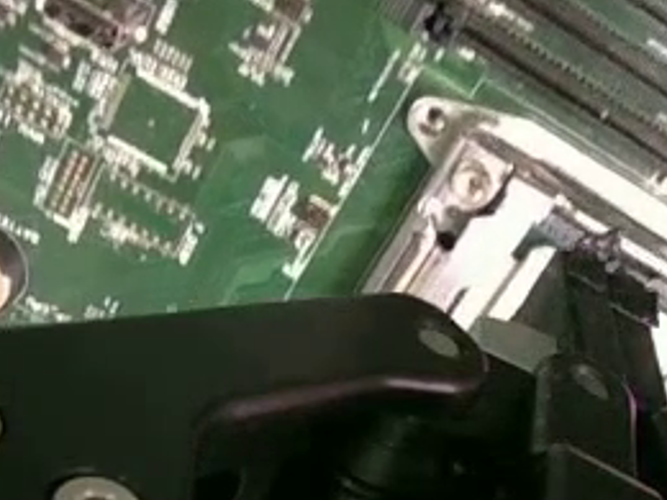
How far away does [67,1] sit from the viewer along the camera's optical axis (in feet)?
0.616

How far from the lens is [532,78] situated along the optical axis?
7.34 inches

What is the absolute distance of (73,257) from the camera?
0.734ft

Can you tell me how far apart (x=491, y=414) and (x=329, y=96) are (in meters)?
0.099

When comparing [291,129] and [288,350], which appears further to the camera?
[291,129]

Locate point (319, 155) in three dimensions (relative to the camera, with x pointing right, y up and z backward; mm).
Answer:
(-2, 18, -204)

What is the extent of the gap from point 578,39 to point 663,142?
2.5cm

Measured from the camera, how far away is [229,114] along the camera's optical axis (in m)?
0.204

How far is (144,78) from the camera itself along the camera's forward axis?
20.5cm

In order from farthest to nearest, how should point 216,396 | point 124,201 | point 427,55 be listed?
point 124,201 → point 427,55 → point 216,396

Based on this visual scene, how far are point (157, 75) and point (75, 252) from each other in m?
0.043

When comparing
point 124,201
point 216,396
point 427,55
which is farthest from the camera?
point 124,201

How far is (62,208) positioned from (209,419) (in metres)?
0.139

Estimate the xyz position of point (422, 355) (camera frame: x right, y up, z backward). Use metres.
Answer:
(0.010, -0.011, -0.110)

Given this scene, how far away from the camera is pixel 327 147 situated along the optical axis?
20.3cm

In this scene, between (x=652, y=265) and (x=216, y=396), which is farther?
(x=652, y=265)

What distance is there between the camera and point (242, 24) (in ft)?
0.646

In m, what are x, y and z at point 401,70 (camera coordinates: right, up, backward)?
(0.013, 0.033, -0.195)

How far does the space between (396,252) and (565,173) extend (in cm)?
3.7

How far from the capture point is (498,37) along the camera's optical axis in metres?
0.184

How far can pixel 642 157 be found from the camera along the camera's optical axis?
18.8 cm

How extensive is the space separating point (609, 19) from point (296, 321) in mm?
102
